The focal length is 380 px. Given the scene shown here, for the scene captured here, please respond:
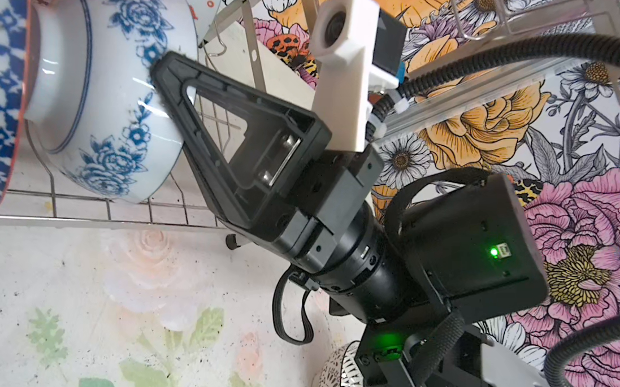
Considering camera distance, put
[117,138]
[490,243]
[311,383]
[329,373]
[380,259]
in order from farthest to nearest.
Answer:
[311,383]
[329,373]
[380,259]
[490,243]
[117,138]

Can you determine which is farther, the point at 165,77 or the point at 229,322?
the point at 229,322

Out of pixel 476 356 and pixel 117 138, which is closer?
pixel 117 138

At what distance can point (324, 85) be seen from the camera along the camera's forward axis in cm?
24.0

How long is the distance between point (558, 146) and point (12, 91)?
84.7cm

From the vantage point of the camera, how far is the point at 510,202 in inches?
8.09

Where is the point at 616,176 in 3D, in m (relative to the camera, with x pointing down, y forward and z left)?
(-0.021, 0.712, -0.508)

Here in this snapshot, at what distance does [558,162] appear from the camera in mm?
759

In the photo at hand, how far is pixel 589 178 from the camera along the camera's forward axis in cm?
72.9

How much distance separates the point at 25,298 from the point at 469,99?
2.739 ft

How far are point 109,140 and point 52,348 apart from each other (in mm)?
146

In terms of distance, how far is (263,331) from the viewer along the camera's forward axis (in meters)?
0.403

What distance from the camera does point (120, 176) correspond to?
17.9 cm

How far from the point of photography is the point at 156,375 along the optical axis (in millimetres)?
276

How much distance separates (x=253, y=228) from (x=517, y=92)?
0.792m

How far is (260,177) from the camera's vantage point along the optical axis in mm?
191

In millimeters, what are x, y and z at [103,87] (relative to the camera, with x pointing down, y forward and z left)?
(-43, 161, 91)

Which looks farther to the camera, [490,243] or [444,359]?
[444,359]

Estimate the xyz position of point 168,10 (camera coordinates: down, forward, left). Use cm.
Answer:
(-7.9, 18.1, 6.7)

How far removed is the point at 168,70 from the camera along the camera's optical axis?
6.72 inches

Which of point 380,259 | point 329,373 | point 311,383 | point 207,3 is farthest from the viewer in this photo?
point 311,383

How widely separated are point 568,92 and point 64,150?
0.852 meters

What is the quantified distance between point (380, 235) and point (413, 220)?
22 mm
